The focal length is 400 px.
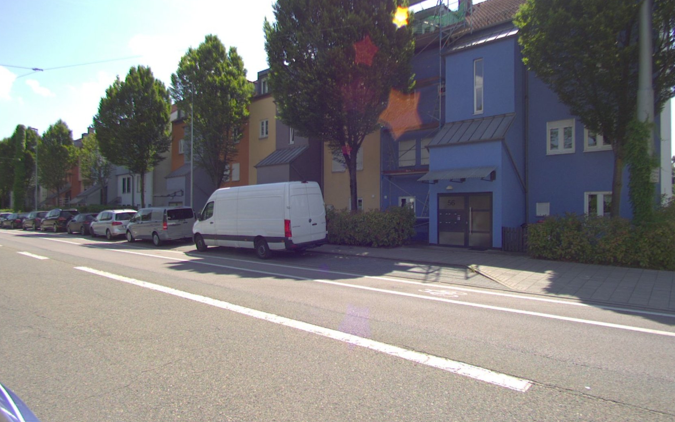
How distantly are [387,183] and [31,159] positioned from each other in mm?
50064

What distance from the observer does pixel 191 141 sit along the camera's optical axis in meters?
26.2

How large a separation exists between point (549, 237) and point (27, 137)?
6010 cm

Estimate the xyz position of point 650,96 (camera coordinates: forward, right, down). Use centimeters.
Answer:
(1076, 829, -295)

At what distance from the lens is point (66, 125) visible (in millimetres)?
44481

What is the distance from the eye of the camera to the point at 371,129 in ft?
54.5

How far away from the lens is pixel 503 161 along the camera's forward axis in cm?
1449

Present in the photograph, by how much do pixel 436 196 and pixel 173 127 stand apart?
27.5 meters

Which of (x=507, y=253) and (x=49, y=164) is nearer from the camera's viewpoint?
(x=507, y=253)

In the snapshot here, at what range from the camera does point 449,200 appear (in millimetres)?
16942

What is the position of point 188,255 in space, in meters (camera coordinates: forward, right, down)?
(16.60, -6.17, 1.77)

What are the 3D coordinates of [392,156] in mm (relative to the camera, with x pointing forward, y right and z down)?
(19977, 2702, -2601)

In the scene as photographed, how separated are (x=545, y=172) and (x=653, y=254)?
5861 millimetres

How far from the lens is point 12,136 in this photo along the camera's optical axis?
163ft

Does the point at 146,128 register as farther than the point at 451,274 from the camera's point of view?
Yes

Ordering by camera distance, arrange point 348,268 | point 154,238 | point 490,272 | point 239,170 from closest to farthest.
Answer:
point 490,272, point 348,268, point 154,238, point 239,170

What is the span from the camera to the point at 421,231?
1926 centimetres

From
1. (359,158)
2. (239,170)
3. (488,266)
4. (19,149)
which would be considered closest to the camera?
(488,266)

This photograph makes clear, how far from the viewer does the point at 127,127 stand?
3058 cm

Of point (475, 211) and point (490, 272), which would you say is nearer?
point (490, 272)

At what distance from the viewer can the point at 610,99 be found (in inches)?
471

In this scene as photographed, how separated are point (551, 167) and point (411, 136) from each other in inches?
253

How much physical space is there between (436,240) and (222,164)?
15.4 meters
